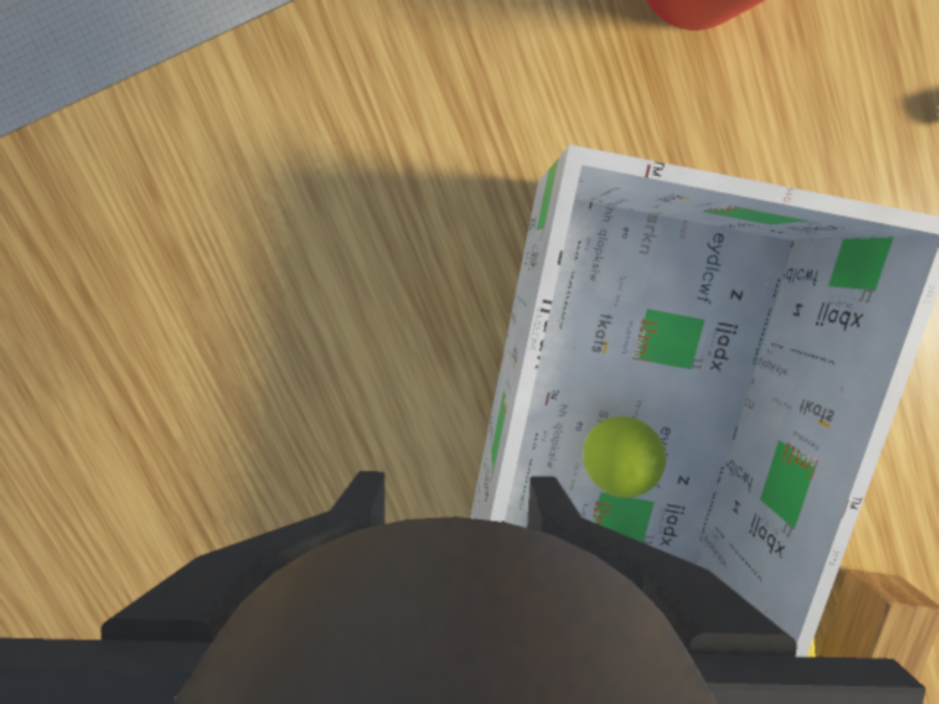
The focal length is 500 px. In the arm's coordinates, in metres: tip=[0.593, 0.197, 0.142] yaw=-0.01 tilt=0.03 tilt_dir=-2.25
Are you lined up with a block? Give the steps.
Block: at (882, 621)
Spot straight below the gripper: (466, 376)
Error right in the image ~ 0.219 m
Error up in the image ~ -0.115 m
Image right, in the arm's axes = (cos(yaw), sin(yaw)) = (cos(-0.01), sin(-0.01)) = (1.000, -0.010)
Image up, in the arm's axes = (-sin(yaw), cos(yaw)) = (0.010, 1.000)
Move = error right * image right + error up * image up = 0.219 * (1.000, -0.010) + (-0.115) * (0.010, 1.000) = (0.218, -0.117) m
Goal = tip + move = (0.593, 0.197) + (0.218, -0.117) = (0.811, 0.080) m
Distance to move = sqrt(0.218**2 + (-0.117)**2) = 0.247 m
Lined up (within 0.02 m)? 0.247 >= 0.02, so no
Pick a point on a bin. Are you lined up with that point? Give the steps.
Bin: at (715, 361)
Spot straight below the gripper: (466, 376)
Error right in the image ~ 0.129 m
Error up in the image ~ 0.013 m
Image right, in the arm's axes = (cos(yaw), sin(yaw)) = (cos(-0.01), sin(-0.01)) = (1.000, -0.010)
Image up, in the arm's axes = (-sin(yaw), cos(yaw)) = (0.010, 1.000)
Move = error right * image right + error up * image up = 0.129 * (1.000, -0.010) + 0.013 * (0.010, 1.000) = (0.129, 0.012) m
Goal = tip + move = (0.593, 0.197) + (0.129, 0.012) = (0.722, 0.209) m
Distance to move = sqrt(0.129**2 + 0.012**2) = 0.130 m
Lined up (within 0.02 m)? 0.130 >= 0.02, so no
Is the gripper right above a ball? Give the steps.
Ball: at (624, 456)
Spot straight below the gripper: (466, 376)
Error right in the image ~ 0.074 m
Error up in the image ~ -0.025 m
Image right, in the arm's axes = (cos(yaw), sin(yaw)) = (cos(-0.01), sin(-0.01)) = (1.000, -0.010)
Image up, in the arm's axes = (-sin(yaw), cos(yaw)) = (0.010, 1.000)
Move = error right * image right + error up * image up = 0.074 * (1.000, -0.010) + (-0.025) * (0.010, 1.000) = (0.074, -0.026) m
Goal = tip + move = (0.593, 0.197) + (0.074, -0.026) = (0.667, 0.171) m
Distance to move = sqrt(0.074**2 + (-0.026)**2) = 0.078 m
Lined up (within 0.02 m)? 0.078 >= 0.02, so no
